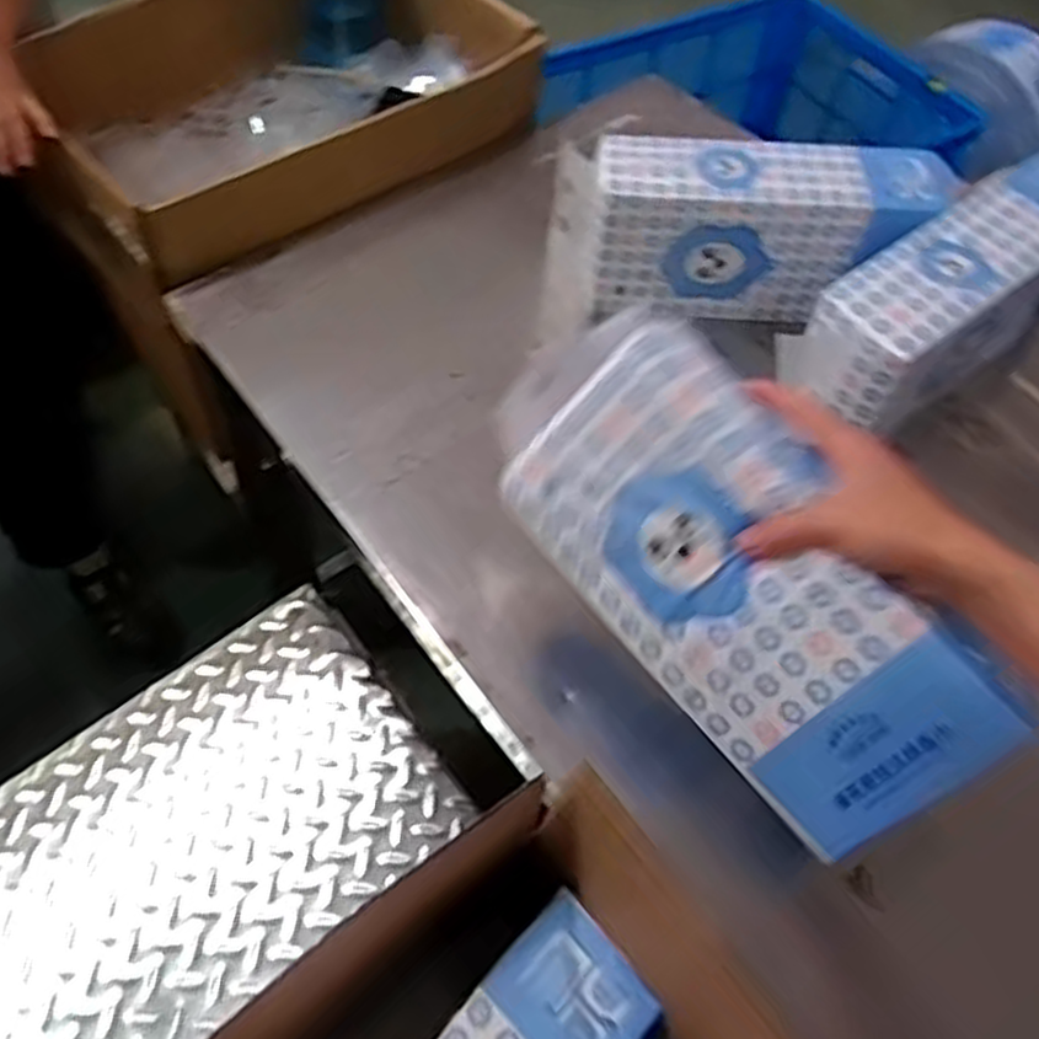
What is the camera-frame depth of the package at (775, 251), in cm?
94.0
